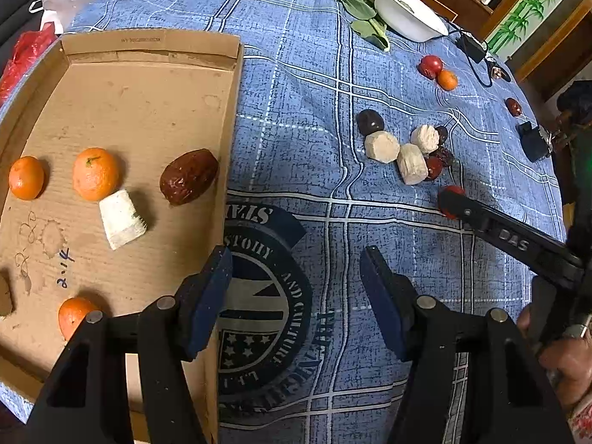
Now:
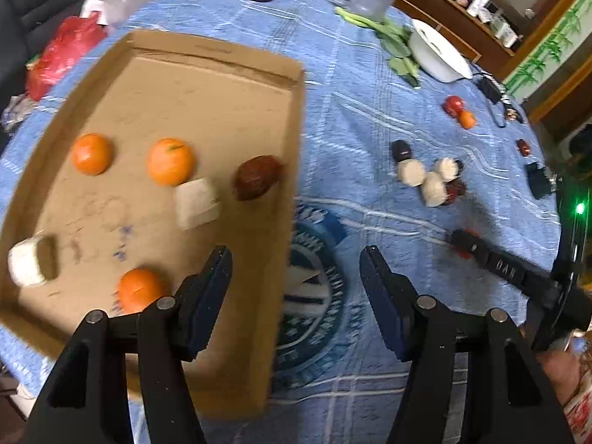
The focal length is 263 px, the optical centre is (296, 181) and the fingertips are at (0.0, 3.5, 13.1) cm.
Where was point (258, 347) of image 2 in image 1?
[208, 374]
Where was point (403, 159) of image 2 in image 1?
[372, 132]
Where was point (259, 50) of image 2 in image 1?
[196, 31]
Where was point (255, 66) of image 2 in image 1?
[187, 50]
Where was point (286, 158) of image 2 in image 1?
[221, 150]
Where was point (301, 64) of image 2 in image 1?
[240, 38]
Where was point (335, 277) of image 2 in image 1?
[293, 286]
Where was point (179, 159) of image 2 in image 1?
[99, 170]
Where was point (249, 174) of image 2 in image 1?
[173, 176]
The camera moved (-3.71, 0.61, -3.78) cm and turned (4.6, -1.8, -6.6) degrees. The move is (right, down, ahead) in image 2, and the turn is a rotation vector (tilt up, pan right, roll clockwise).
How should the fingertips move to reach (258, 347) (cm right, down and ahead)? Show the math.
In image 1: (208, 374)
Lens distortion: too large to triangulate
Depth ≈ 14.7 cm
Right of the camera ≈ -2.5 cm
Down from the camera ≈ 10.9 cm
Offset = (right, down, depth) − fingertips = (-2.5, 10.9, 14.7) − (0.0, 3.5, 13.1) = (-2.5, 7.4, 1.6) cm
If I closed now, would that point be between the fingertips? no
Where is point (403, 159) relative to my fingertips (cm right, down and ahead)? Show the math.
In image 1: (372, 132)
Lens distortion: too large to triangulate
Depth ≈ 27.4 cm
Right of the camera ≈ 11.9 cm
Down from the camera ≈ -2.4 cm
Offset = (right, down, depth) − fingertips = (11.9, -2.4, 27.4) − (0.0, 3.5, 13.1) = (11.9, -5.9, 14.3) cm
If I closed now, would that point be between the fingertips? no
